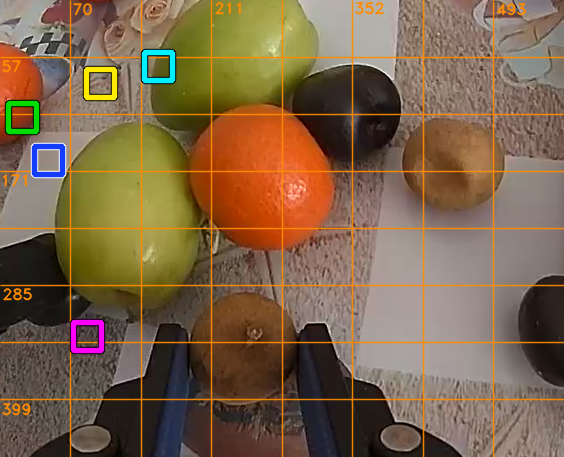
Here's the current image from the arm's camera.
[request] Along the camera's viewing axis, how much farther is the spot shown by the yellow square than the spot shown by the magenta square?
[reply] 0.036 meters
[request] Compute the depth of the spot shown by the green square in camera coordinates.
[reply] 0.174 meters
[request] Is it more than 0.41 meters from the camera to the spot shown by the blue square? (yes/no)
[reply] no
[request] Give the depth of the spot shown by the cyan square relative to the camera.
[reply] 0.146 meters
